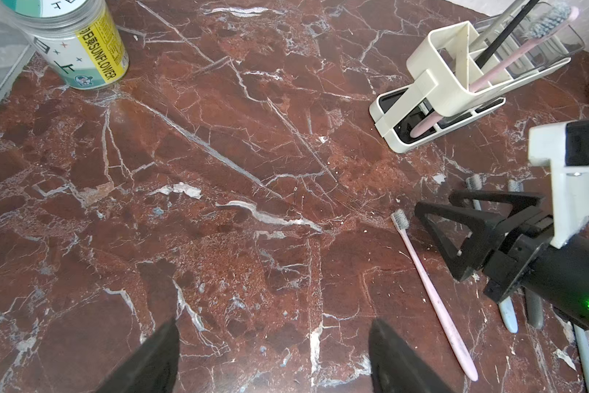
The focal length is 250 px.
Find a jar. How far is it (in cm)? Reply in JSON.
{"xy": [56, 9], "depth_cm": 22.0}
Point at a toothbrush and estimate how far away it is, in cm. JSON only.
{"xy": [402, 223], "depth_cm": 30.9}
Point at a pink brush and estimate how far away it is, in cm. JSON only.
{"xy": [562, 14], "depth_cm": 16.1}
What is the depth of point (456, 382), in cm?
26.5
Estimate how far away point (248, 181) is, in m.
0.294
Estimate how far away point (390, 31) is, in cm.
42.0
